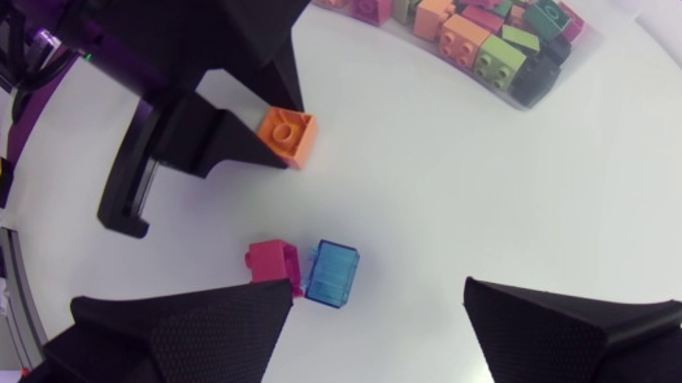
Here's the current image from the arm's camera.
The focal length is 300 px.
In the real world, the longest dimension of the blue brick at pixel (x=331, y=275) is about 3.1 centimeters.
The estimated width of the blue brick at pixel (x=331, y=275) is 2.1 centimeters.
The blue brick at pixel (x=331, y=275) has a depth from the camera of 14.3 centimeters.
